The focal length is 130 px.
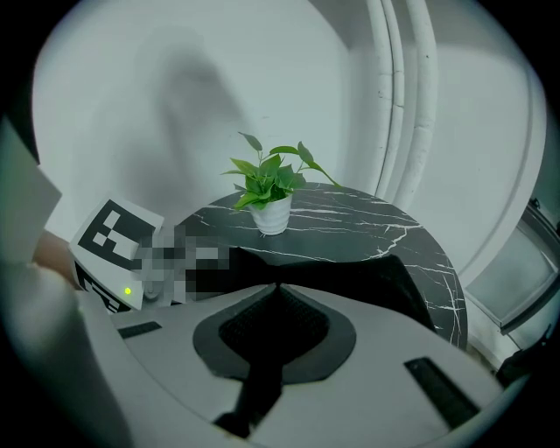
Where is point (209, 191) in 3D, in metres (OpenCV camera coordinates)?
(-0.280, -0.128, 0.487)

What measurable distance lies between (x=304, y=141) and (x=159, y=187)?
660mm

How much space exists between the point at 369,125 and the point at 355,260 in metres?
0.683

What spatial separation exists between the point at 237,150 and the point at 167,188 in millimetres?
299

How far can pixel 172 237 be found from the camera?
11.3 cm

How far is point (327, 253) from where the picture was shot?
10.31 inches

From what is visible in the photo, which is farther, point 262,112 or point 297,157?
point 297,157

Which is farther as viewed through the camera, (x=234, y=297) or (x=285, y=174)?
(x=285, y=174)

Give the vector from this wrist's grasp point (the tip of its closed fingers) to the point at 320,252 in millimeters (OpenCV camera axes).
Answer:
(93, 9, 159)

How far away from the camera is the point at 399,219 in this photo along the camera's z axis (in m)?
0.326

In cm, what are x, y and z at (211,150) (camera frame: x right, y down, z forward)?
(-25.0, -26.9, 42.0)

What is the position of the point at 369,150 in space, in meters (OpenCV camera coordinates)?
(0.437, -0.353, 0.519)

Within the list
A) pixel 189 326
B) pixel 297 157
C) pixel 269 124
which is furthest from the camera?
pixel 297 157

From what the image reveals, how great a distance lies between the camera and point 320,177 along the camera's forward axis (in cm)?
78.1

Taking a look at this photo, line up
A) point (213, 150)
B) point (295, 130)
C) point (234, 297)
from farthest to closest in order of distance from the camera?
1. point (295, 130)
2. point (213, 150)
3. point (234, 297)

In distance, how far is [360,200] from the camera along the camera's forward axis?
42.4 cm

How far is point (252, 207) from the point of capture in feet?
0.871

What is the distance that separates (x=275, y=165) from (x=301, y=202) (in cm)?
19.8

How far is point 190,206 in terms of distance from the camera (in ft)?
1.518

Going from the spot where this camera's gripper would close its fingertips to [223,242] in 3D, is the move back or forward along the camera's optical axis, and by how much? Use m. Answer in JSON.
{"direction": "forward", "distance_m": 0.202}

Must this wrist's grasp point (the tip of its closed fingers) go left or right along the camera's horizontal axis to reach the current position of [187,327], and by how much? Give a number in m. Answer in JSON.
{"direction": "left", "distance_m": 0.037}

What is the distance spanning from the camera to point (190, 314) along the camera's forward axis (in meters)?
0.057

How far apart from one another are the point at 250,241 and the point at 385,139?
696 mm

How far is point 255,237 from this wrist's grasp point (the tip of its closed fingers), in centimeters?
21.7

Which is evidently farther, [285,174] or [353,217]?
[353,217]

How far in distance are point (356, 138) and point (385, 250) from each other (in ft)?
2.374

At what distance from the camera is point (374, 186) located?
580 mm
